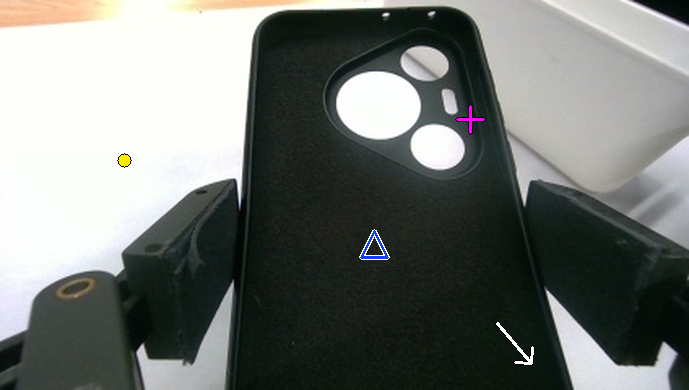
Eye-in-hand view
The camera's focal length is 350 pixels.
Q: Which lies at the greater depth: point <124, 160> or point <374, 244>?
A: point <124, 160>
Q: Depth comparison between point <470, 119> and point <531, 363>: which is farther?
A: point <470, 119>
